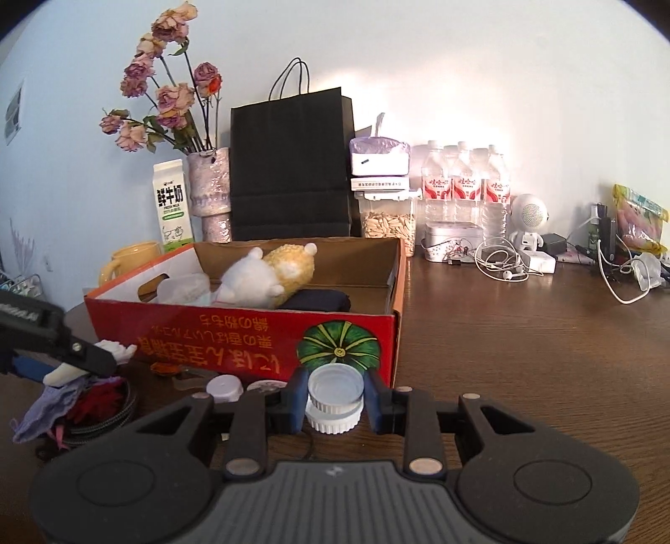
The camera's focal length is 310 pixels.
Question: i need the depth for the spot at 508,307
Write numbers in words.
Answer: fourteen inches

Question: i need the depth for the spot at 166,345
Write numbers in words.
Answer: ten inches

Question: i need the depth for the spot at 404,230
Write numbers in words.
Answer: twenty-one inches

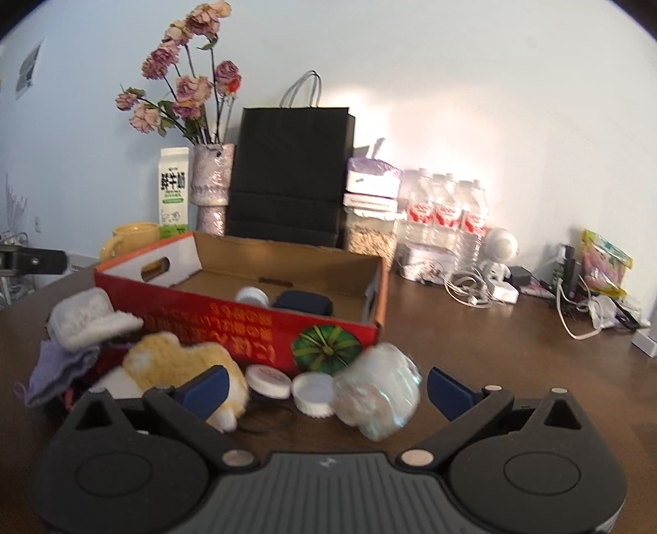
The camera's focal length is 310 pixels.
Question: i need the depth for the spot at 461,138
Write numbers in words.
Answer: twenty-three inches

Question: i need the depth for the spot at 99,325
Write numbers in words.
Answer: eight inches

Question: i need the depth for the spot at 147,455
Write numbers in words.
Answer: two inches

